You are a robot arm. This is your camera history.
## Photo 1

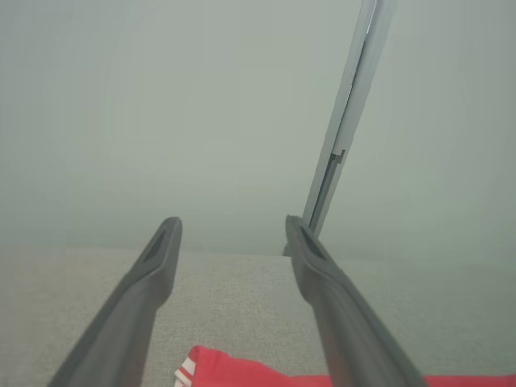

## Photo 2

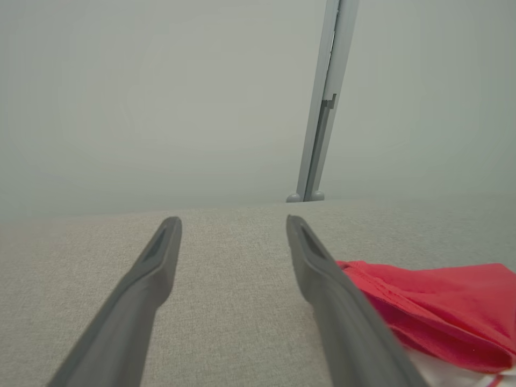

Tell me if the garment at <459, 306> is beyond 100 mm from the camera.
Yep.
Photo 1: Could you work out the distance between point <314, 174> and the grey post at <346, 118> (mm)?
153
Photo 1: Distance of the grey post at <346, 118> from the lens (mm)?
667
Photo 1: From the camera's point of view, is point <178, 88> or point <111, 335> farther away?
point <178, 88>
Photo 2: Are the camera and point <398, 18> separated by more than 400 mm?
Yep.
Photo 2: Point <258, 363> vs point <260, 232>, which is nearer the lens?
point <258, 363>
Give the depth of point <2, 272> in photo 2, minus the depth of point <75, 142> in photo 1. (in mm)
-272
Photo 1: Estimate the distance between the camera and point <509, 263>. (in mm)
971
